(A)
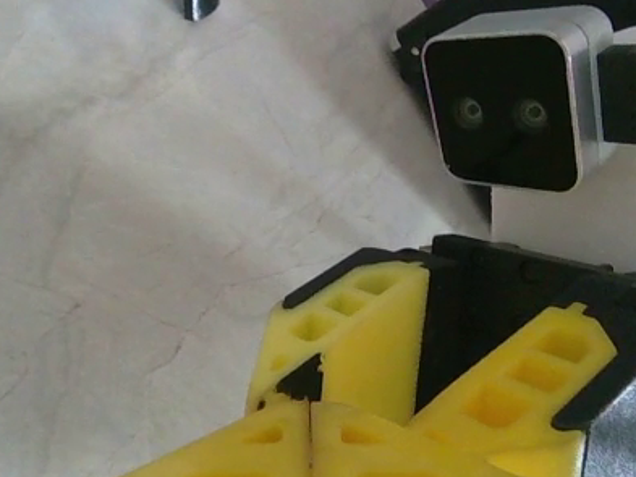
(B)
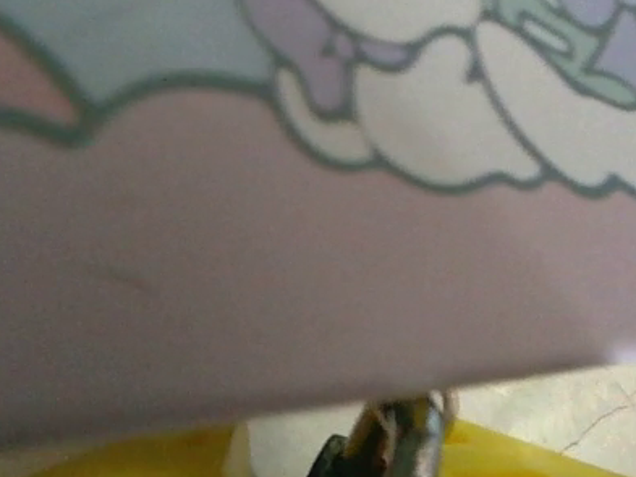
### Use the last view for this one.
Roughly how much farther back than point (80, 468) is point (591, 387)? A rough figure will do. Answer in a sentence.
How much farther point (591, 387) is than point (80, 468) from the camera: 73 millimetres.

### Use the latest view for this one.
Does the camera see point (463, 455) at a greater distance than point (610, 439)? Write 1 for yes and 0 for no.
0

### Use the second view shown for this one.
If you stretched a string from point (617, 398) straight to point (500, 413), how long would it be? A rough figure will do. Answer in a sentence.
Point (617, 398) and point (500, 413) are 37 millimetres apart.

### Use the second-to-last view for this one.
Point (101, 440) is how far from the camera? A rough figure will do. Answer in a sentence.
From where the picture was taken, point (101, 440) is about 274 millimetres away.

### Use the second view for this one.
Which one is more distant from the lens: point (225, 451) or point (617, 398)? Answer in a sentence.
Of the pair point (225, 451) and point (617, 398), the one farther out is point (617, 398).

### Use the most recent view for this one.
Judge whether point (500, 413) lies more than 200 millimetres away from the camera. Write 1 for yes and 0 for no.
0

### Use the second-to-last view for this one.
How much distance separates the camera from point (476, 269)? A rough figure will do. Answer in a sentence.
The camera's distance to point (476, 269) comes out to 179 millimetres.

